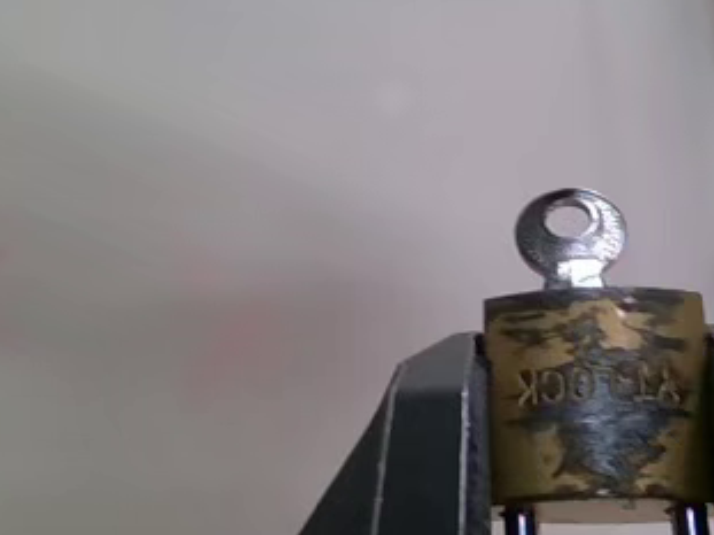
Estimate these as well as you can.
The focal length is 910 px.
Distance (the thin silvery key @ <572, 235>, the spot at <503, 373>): 2.0 centimetres
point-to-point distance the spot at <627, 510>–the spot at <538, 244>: 3.1 centimetres
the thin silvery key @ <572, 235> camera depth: 10.0 centimetres
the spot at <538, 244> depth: 10.1 centimetres
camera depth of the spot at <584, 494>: 8.2 centimetres
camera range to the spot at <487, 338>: 9.2 centimetres
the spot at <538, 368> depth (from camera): 8.8 centimetres
